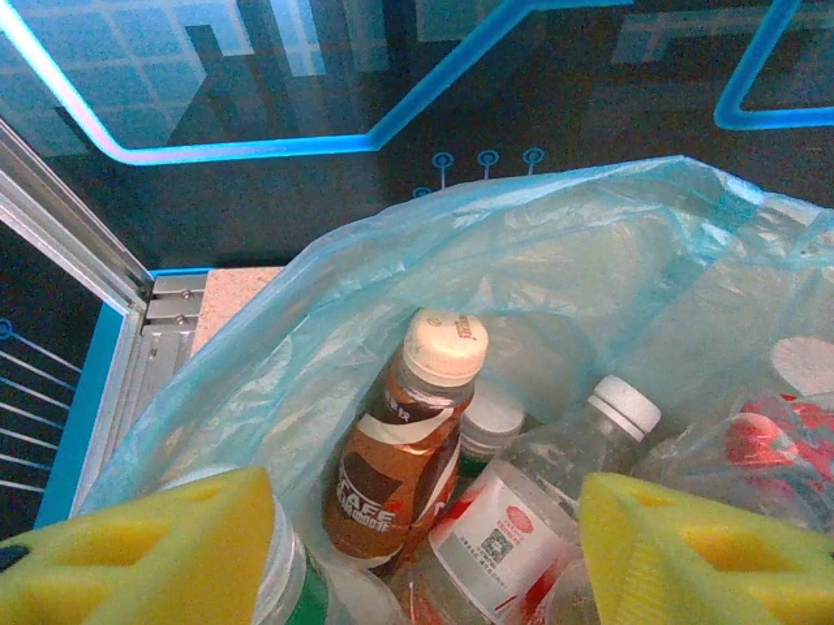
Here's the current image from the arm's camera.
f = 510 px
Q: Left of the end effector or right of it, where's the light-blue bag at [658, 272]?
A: Right.
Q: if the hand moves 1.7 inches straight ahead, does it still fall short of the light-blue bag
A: Yes.
